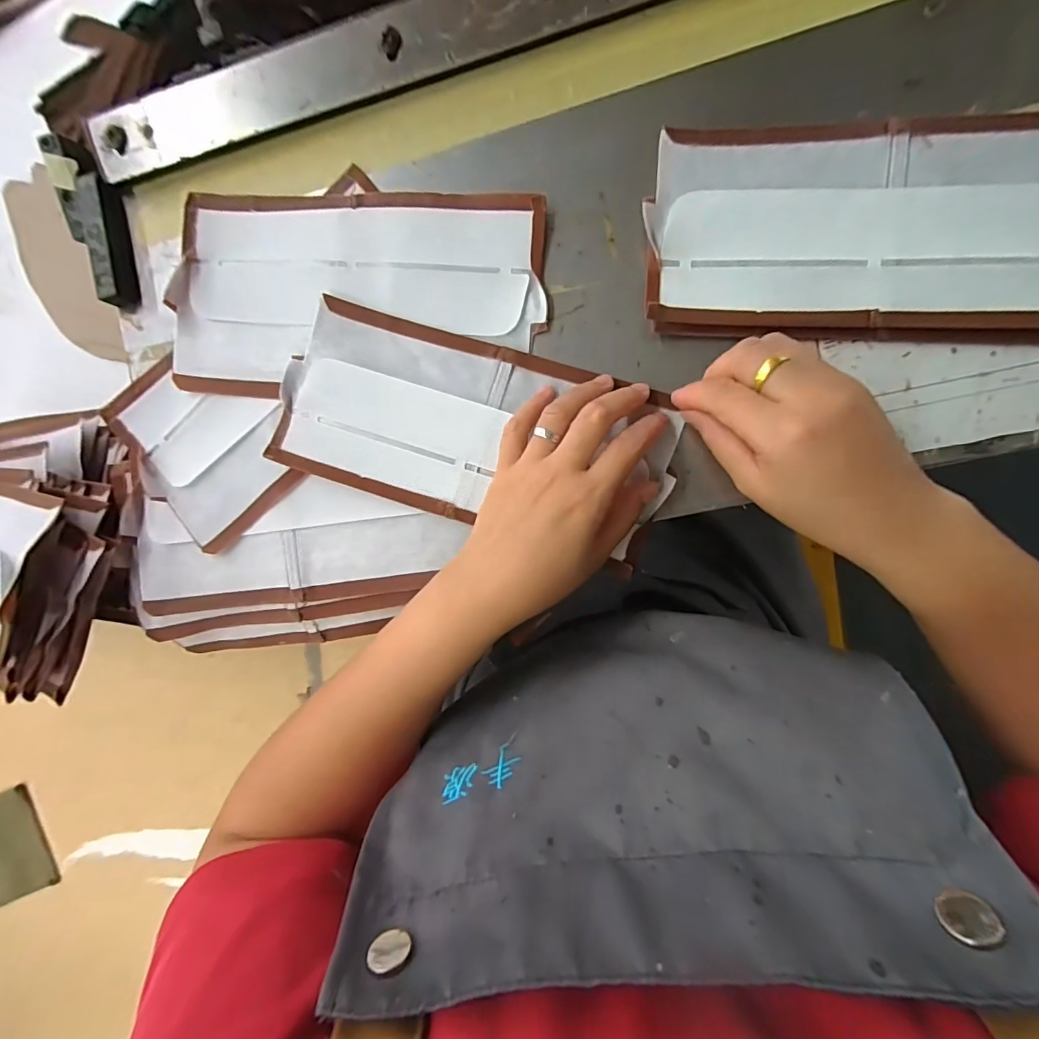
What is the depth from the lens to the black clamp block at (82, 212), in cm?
30.4
